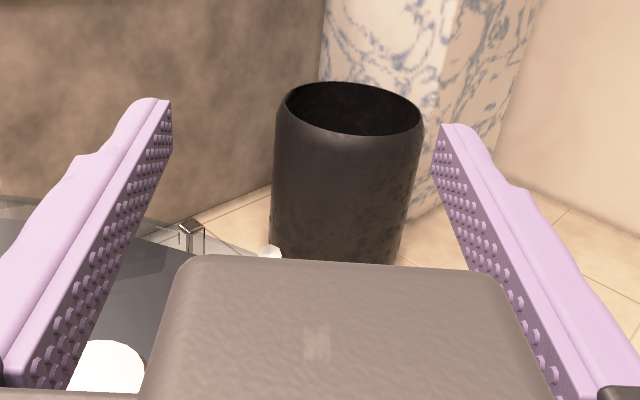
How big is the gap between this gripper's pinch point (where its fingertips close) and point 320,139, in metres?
1.388

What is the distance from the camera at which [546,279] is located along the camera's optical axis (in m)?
0.104

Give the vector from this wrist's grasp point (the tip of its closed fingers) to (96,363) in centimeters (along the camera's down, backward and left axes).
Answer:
(11.5, -15.0, 12.7)

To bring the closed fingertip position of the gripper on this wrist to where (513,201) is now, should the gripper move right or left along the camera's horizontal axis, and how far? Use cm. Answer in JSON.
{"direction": "right", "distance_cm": 5.0}

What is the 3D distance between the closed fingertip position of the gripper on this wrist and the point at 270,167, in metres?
2.105

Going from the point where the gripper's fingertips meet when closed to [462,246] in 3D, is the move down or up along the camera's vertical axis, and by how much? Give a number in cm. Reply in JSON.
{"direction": "down", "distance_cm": 3.2}

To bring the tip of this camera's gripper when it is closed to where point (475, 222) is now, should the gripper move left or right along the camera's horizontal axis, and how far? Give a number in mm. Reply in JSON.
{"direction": "right", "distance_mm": 41}

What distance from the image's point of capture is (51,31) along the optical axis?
1.383 metres

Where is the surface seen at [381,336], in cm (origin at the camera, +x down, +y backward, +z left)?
(1.1, -4.4, -0.5)

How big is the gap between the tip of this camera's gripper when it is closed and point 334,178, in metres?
1.418

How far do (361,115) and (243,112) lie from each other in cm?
43.6

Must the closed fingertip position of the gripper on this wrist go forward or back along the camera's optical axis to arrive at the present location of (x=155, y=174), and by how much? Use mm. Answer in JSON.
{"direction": "back", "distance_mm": 21}

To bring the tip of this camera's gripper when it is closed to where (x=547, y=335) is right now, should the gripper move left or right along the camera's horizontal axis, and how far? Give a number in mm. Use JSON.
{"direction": "right", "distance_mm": 43}

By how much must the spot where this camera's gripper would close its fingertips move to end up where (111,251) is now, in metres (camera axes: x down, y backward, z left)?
(0.030, 0.057, 0.038)

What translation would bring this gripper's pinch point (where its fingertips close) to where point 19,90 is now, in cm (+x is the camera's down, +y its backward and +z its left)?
(-26.1, -122.1, 76.5)

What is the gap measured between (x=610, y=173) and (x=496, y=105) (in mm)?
546

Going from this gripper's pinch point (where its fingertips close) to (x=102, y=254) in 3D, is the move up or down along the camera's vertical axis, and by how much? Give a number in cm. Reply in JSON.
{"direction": "down", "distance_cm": 3.0}

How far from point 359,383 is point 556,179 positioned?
102.85 inches

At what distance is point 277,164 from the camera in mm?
1721

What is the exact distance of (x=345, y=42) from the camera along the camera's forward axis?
2072mm
